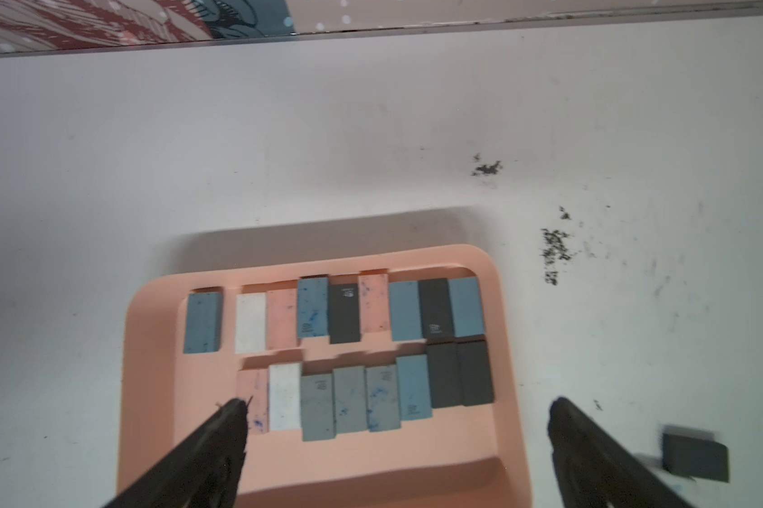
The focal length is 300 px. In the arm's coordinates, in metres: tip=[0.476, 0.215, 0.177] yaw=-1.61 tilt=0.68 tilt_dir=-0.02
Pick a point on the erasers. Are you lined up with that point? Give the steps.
Erasers: pixel (350, 398)
Where the gripper would land if it went straight down: (402, 353)
Gap right in the image ≈ -0.040 m
Gap up in the image ≈ -0.031 m
Image right, in the arm's axes = (cos(yaw), sin(yaw)) = (cos(-1.61), sin(-1.61)) = (-0.039, -0.999)
Image up, in the arm's axes = (-sin(yaw), cos(yaw)) = (0.999, -0.039)
Move = gap right · image right + gap up · image up = -0.040 · (-0.039, -0.999) + (-0.031) · (0.999, -0.039) = (-0.029, 0.041) m
Goal = tip + move = (0.476, 0.215) + (-0.029, 0.041) = (0.447, 0.256) m
Length of the move = √((-0.029)² + 0.041²) = 0.050 m
Lined up (within 0.02 m)? 0.050 ≥ 0.02, so no
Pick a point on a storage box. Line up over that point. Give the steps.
Storage box: pixel (155, 396)
Where the gripper would land if it went straight down: (402, 353)
Gap right in the image ≈ -0.182 m
Gap up in the image ≈ -0.027 m
Image right, in the arm's axes = (cos(yaw), sin(yaw)) = (cos(-1.61), sin(-1.61)) = (-0.039, -0.999)
Image up, in the arm's axes = (-sin(yaw), cos(yaw)) = (0.999, -0.039)
Move = gap right · image right + gap up · image up = -0.182 · (-0.039, -0.999) + (-0.027) · (0.999, -0.039) = (-0.020, 0.183) m
Goal = tip + move = (0.476, 0.215) + (-0.020, 0.183) = (0.456, 0.398) m
Length of the move = √((-0.020)² + 0.183²) = 0.184 m
Lined up already (within 0.02 m)? 0.184 ≥ 0.02, so no
